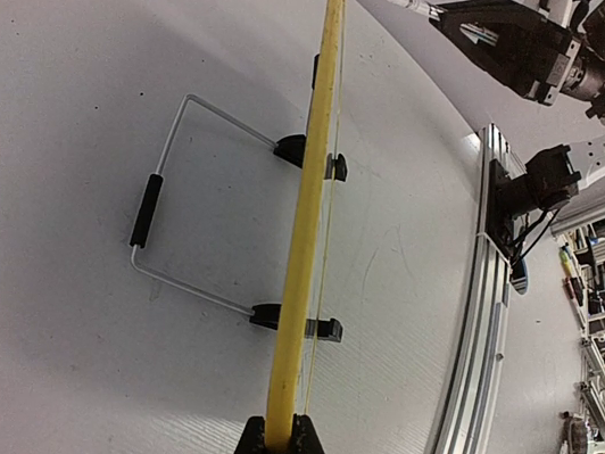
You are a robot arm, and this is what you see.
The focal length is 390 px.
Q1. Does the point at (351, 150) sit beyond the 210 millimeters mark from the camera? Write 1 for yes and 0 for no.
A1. 1

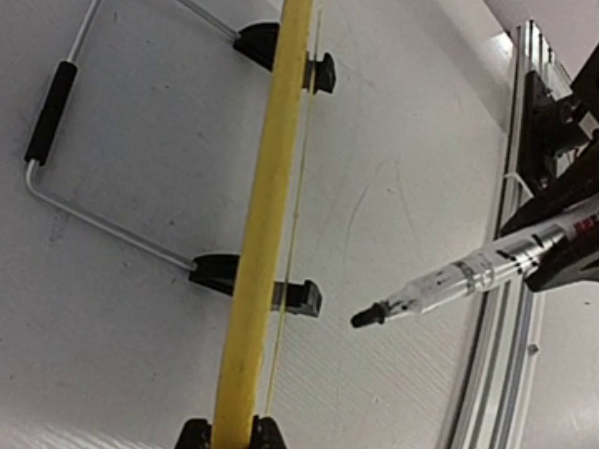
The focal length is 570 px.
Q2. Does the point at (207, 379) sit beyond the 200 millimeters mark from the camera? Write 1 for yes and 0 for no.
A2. 1

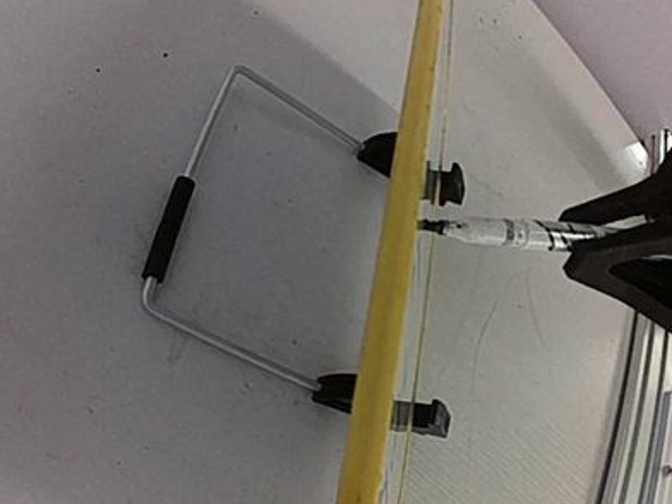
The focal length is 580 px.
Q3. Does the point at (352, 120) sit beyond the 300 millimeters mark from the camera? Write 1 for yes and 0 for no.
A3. 1

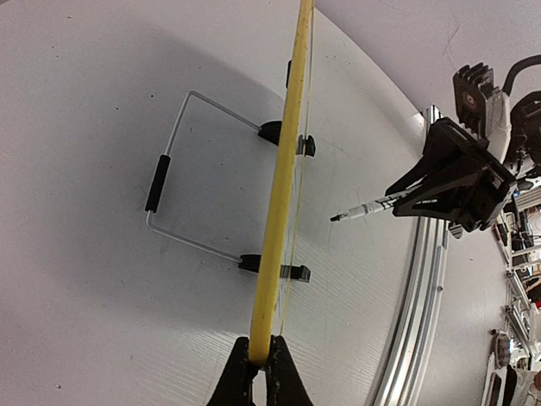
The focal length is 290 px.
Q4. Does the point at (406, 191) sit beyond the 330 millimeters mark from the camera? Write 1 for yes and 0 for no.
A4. 0

